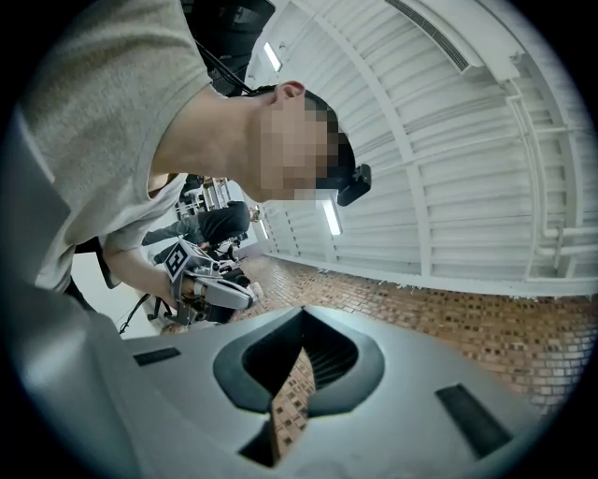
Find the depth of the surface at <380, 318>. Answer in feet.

about 3.7 feet

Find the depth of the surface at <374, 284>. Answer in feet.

about 5.7 feet

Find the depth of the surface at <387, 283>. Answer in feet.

about 5.4 feet

